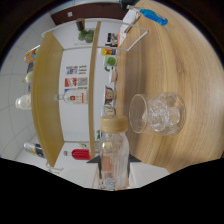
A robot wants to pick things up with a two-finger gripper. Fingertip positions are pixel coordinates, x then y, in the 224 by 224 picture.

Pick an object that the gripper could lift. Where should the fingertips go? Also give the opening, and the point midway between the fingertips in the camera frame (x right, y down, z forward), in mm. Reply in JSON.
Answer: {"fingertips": [[153, 86], [153, 139]], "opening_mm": 90, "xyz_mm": [71, 1, 132]}

